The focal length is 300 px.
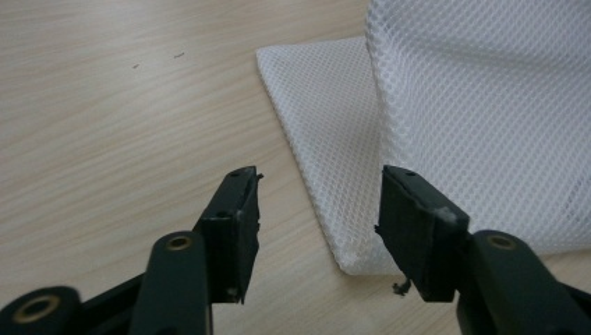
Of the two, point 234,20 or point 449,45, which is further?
point 234,20

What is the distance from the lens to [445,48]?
0.516 feet

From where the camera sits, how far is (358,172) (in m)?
0.188

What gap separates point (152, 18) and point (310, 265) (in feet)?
0.814

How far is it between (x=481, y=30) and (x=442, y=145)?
62mm

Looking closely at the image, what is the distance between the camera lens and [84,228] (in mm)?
154

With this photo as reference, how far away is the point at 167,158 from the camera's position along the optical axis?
18.2 cm

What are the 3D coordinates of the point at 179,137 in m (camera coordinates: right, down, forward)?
(-0.074, -0.019, 0.192)

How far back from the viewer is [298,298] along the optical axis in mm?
144

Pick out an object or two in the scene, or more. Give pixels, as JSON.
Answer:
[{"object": "mesh", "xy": [452, 105]}]

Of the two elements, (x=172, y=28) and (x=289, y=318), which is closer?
(x=289, y=318)

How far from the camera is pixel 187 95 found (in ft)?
0.701

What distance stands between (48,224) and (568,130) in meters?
0.285

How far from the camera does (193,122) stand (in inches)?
7.89

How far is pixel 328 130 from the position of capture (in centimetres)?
20.4

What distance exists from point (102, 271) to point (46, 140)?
0.097 m

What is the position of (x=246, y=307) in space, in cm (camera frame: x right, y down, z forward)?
(-2.3, 6.5, 14.0)

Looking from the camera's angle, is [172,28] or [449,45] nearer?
[449,45]
